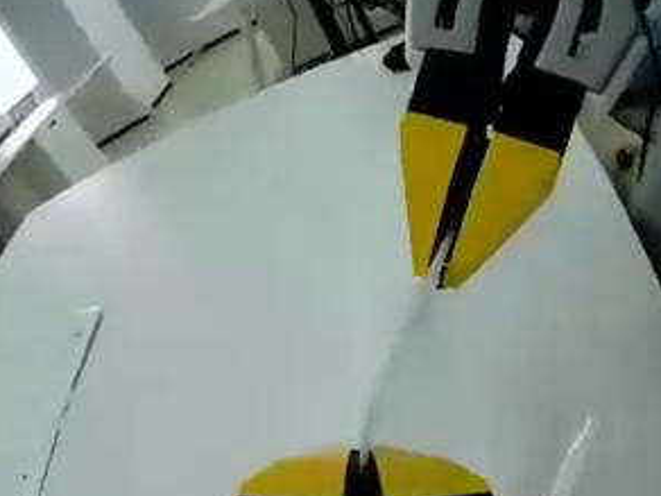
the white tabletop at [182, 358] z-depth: 18 inches
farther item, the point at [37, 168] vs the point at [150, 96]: The point at [150, 96]
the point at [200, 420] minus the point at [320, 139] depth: -9 inches
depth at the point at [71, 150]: 115 inches
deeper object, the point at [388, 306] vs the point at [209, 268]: The point at [209, 268]
